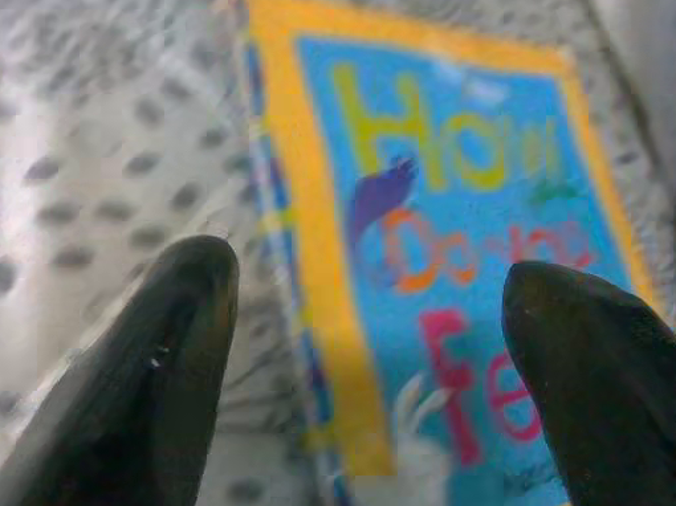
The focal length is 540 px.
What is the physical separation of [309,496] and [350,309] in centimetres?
4.7

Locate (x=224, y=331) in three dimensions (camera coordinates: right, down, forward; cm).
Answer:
(-1.9, 1.3, 9.2)

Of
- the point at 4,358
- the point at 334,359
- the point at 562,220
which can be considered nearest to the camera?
the point at 4,358

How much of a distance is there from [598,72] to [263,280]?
199 mm

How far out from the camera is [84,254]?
12.5 centimetres

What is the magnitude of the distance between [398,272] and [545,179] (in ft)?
0.278

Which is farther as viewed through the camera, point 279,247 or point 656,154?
point 656,154

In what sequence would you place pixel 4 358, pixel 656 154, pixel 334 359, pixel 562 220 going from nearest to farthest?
pixel 4 358
pixel 334 359
pixel 562 220
pixel 656 154

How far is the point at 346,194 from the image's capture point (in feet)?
0.515

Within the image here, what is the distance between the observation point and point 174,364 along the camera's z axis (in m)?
0.068

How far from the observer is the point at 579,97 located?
0.234 metres

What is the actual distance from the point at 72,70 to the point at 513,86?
0.158 metres

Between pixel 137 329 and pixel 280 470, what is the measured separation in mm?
71

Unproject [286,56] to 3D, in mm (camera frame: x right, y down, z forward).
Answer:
(-16, -61, 165)

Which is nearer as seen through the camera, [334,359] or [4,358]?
[4,358]

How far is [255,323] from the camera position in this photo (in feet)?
0.441

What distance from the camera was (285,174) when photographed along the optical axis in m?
0.151

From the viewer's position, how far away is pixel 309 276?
5.67 inches

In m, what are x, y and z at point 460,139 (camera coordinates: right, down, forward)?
(0.042, -0.039, 0.185)

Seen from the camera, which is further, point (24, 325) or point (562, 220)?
point (562, 220)

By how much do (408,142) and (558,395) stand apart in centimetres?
10.8

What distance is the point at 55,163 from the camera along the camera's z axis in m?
0.129

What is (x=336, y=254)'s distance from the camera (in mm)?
149
